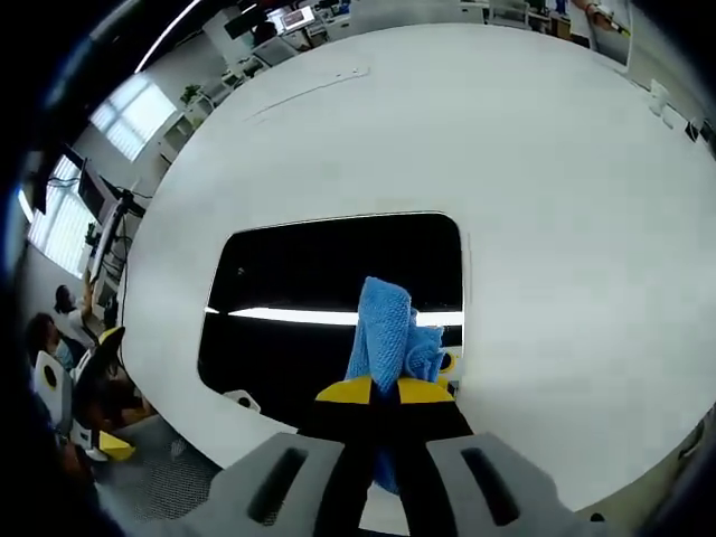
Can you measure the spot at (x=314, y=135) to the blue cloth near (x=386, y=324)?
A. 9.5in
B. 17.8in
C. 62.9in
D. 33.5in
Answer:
A
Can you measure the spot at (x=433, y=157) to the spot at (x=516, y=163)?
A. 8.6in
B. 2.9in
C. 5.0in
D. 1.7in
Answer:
B
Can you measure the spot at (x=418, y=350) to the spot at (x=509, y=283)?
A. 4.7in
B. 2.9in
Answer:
B
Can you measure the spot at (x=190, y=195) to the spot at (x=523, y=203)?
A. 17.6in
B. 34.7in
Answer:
A
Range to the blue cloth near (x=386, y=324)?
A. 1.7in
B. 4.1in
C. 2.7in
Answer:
B
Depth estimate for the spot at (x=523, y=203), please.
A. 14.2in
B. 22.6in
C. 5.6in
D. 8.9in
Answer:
C
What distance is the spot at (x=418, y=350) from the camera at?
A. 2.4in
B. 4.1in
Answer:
B
